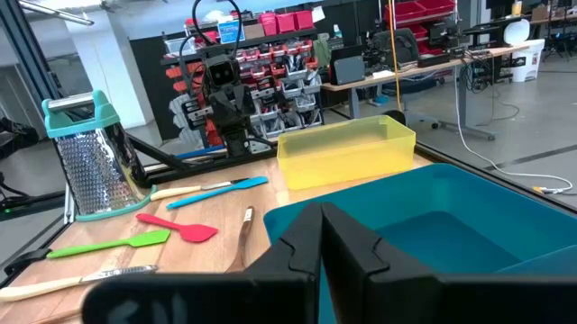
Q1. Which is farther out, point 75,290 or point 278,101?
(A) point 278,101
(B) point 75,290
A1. (A)

